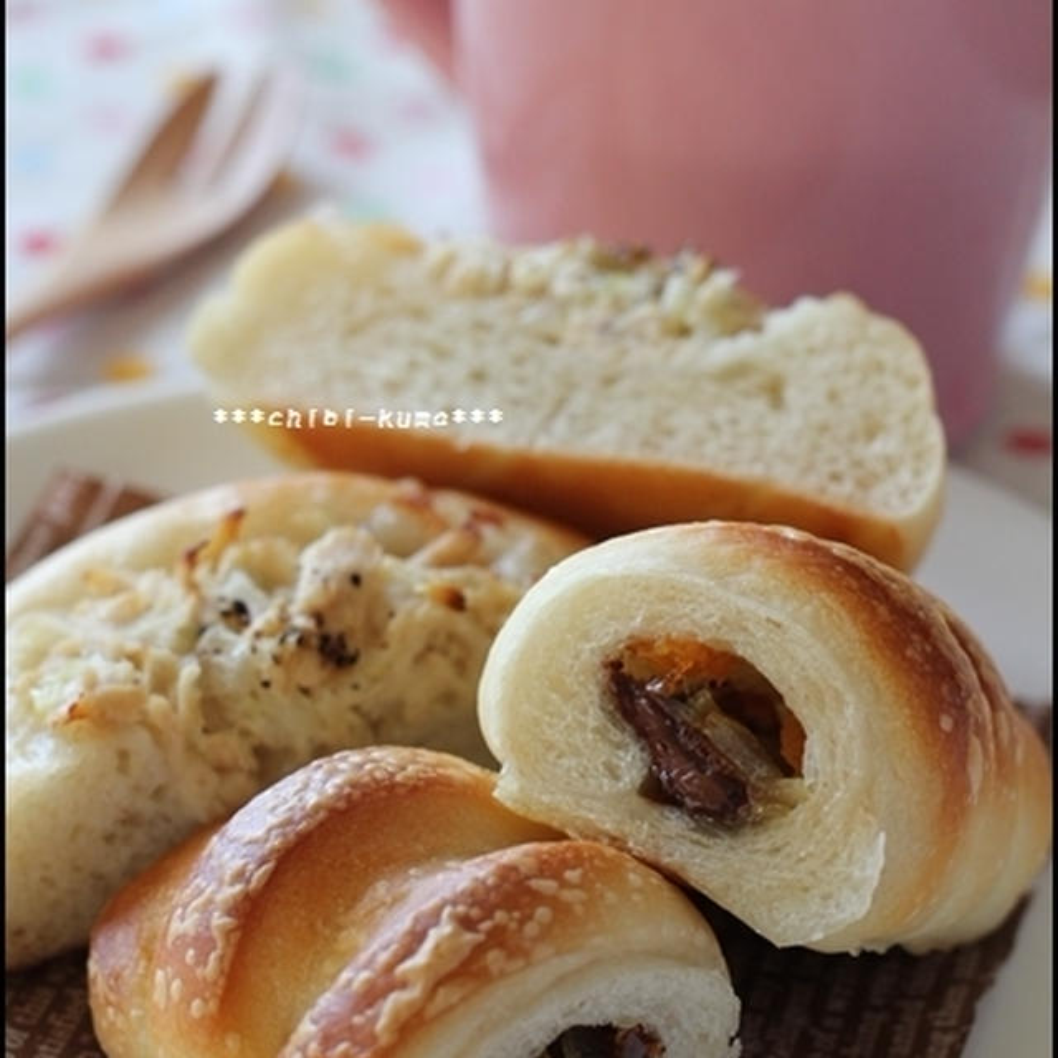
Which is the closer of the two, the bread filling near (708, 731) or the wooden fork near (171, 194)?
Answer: The bread filling
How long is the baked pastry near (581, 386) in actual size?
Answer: 9.5cm
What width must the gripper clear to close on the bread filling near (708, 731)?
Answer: 2.3cm
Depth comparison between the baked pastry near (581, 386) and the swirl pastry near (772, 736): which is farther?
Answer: The baked pastry
